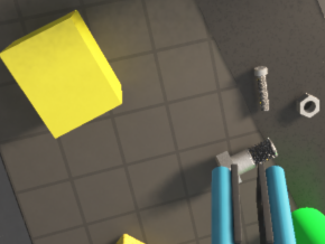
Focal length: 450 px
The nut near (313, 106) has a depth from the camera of 0.424 meters.
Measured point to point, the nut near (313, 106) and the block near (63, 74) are 0.235 meters apart.
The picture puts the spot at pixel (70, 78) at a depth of 0.345 meters.
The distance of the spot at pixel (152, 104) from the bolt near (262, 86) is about 0.102 meters.
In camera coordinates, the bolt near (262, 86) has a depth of 0.407 meters.
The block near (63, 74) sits 0.343 meters from the camera.
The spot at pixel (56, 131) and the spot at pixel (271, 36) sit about 0.204 meters from each other.
